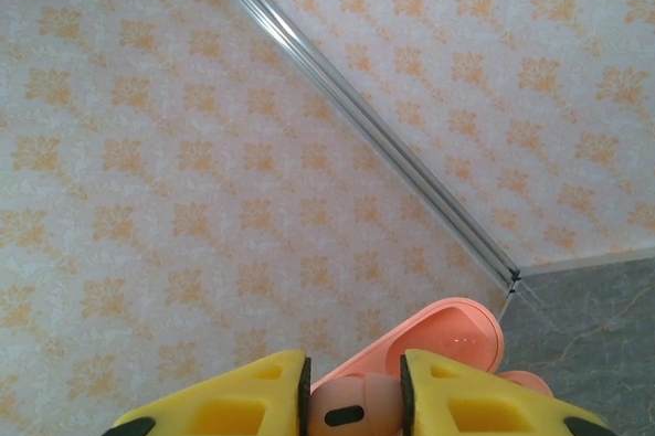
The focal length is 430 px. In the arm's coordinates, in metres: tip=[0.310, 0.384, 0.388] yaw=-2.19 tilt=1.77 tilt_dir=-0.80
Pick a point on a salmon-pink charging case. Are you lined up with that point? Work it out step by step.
Salmon-pink charging case: at (455, 328)
Where the gripper would land if lowered straight down: (359, 370)
Offset right in the picture ≈ 0.020 m
Offset up in the picture ≈ 0.014 m
Picture right, in the arm's axes = (cos(yaw), sin(yaw)) = (cos(-2.19), sin(-2.19)) = (-0.580, -0.814)
Picture up, in the arm's axes = (-sin(yaw), cos(yaw)) = (0.814, -0.580)
Move = offset right · picture right + offset up · picture up = 0.020 · (-0.580, -0.814) + 0.014 · (0.814, -0.580) = (0.000, -0.024) m
Goal = tip + move = (0.310, 0.384) + (0.000, -0.024) = (0.310, 0.360) m
Distance to move = √(0.000² + (-0.024)²) = 0.024 m
Lined up (within 0.02 m)? 0.024 ≥ 0.02, so no
